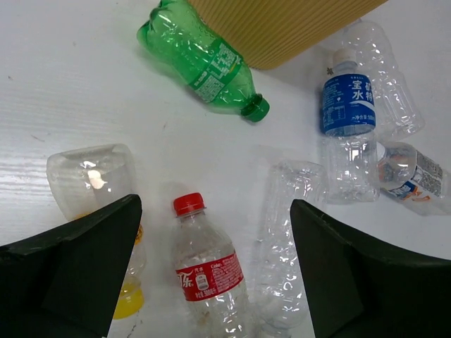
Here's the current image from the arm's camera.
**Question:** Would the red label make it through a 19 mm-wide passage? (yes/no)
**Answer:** No

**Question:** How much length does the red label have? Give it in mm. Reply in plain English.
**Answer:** I make the red label about 56 mm.

